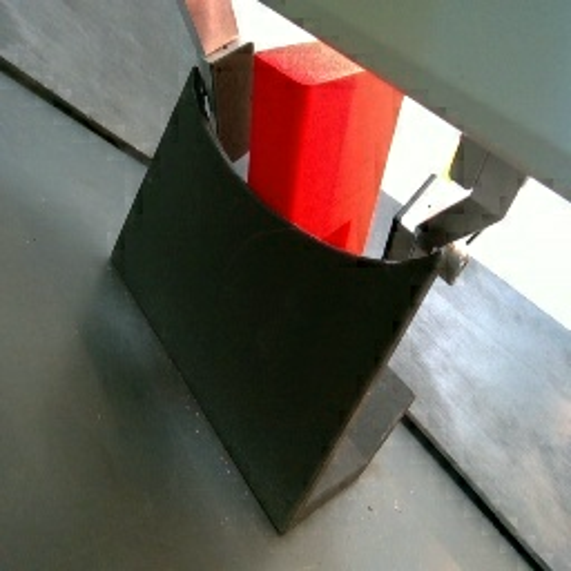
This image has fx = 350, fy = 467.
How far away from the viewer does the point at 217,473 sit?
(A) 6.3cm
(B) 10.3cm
B
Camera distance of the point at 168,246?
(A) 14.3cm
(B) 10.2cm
A
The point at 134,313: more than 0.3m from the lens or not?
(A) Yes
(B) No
B
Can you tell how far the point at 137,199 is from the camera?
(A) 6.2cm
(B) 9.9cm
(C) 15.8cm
C
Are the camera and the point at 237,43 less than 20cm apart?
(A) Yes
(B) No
A
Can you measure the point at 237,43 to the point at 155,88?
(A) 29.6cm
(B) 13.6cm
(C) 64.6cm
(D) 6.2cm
A
